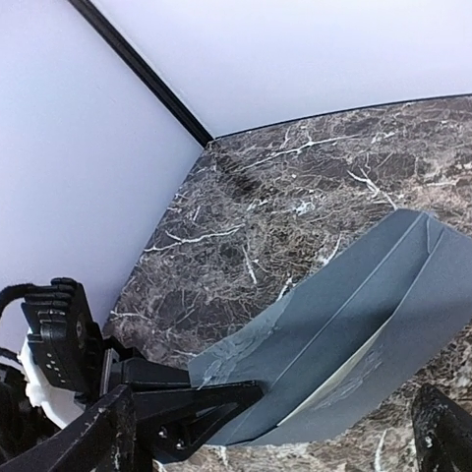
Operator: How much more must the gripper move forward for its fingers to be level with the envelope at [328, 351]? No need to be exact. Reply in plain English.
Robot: For the fingertips to be even with the envelope at [328, 351], the arm must advance 6 centimetres.
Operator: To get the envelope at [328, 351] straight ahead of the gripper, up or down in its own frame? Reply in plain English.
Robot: In the gripper's frame, pointing straight at the envelope at [328, 351] requires the gripper to move down.
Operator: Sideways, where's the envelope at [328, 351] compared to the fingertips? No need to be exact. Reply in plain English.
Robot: Centering the tool tip on the envelope at [328, 351] calls for a sideways translation of 3 centimetres right.
